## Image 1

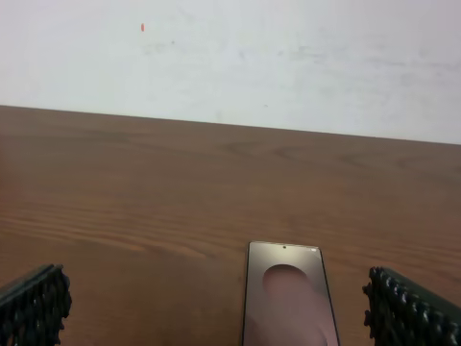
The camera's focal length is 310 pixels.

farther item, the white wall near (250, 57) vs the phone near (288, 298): the white wall
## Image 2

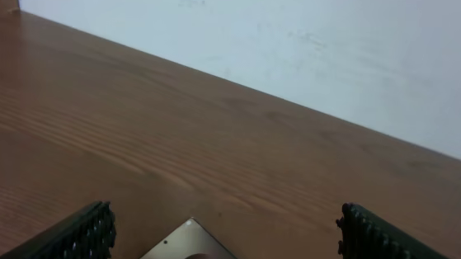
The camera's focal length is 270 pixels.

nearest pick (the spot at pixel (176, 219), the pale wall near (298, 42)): the spot at pixel (176, 219)
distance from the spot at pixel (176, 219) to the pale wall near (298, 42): 43.8 cm
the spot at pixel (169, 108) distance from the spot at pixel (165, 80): 10.1 cm
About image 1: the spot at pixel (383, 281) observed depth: 8.8 cm
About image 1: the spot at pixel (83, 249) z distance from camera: 31.9 cm
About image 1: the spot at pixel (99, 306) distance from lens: 26.6 cm
